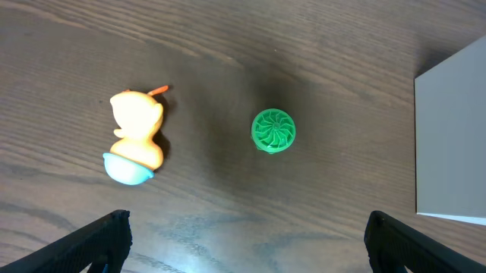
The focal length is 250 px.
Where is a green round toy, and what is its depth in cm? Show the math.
Location: (274, 132)
Endpoints: (263, 110), (283, 150)
Size in pixels = √((283 − 263)² + (150 − 110)²) = 45 px
Physical size ≈ 5.1 cm
Distance = focal length × physical size ÷ size in pixels = 250 × 5.1 ÷ 45 = 28.3 cm
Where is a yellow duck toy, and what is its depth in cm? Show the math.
Location: (134, 158)
Endpoints: (131, 184), (138, 91)
Size in pixels = √((138 − 131)² + (184 − 91)²) = 93 px
Physical size ≈ 10.1 cm
Distance = focal length × physical size ÷ size in pixels = 250 × 10.1 ÷ 93 = 27.2 cm
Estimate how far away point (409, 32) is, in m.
0.366
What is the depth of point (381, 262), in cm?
8.0
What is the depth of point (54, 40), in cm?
31.9
